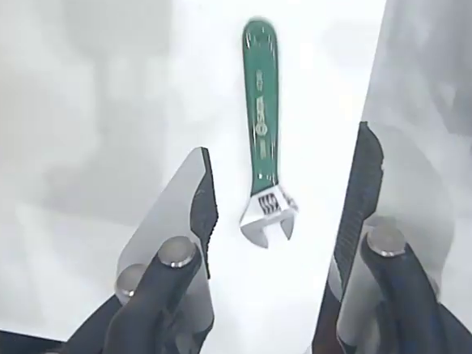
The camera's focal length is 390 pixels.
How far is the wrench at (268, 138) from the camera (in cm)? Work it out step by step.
Physical size ≈ 15.6 cm
Endpoints: (267, 248), (271, 24)
Size in pixels = √((271 - 267)² + (248 - 24)²) = 224 px
Depth = focal length · physical size / size in pixels = 390 · 15.6 / 224 = 27.2 cm
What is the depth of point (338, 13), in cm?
22.9
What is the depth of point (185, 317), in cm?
8.0
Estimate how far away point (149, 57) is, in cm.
24.4
